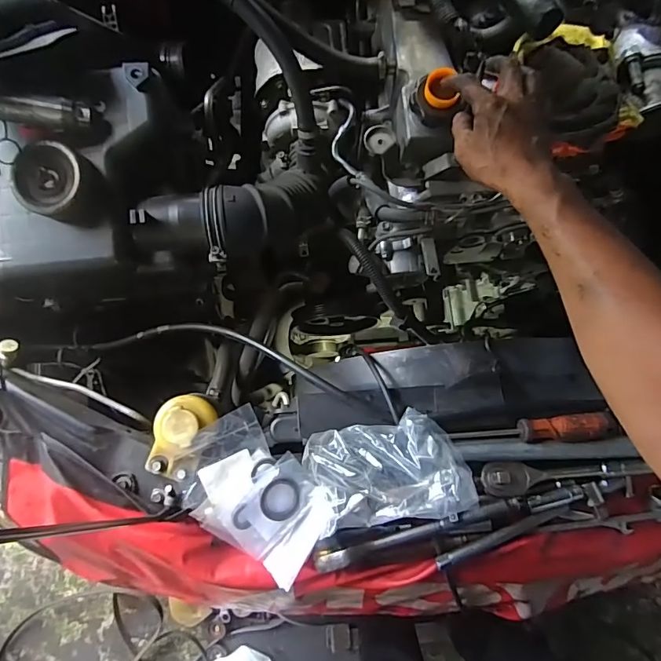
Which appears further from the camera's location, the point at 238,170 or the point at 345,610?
the point at 238,170

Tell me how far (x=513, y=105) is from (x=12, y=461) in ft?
2.193

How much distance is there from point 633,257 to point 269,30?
1.443ft

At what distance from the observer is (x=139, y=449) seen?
0.539 m

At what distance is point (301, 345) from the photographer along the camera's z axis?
38.47 inches

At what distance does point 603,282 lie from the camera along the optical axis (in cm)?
35.1

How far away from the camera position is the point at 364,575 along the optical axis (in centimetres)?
55.0

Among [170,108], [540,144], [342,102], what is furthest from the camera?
[342,102]

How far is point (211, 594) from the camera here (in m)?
0.616

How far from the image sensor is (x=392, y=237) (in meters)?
0.607

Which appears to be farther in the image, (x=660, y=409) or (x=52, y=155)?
(x=52, y=155)

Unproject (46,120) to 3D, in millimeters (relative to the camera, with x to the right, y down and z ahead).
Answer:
(-294, -218, 469)

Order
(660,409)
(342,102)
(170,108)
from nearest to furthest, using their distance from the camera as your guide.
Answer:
(660,409)
(170,108)
(342,102)

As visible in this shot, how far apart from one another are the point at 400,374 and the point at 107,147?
16.86 inches

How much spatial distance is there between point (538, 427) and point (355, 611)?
409 millimetres

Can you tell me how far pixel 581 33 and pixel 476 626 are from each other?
3.115ft

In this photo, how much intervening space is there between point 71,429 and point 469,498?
0.459m

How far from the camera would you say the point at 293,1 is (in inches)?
26.27

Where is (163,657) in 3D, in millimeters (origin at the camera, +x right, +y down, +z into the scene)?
(-511, 1001, 1385)

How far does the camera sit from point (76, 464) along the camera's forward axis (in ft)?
1.678

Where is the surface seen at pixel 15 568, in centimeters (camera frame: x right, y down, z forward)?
(-98.5, 74.4, 141.2)

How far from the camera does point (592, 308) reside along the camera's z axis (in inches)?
13.99
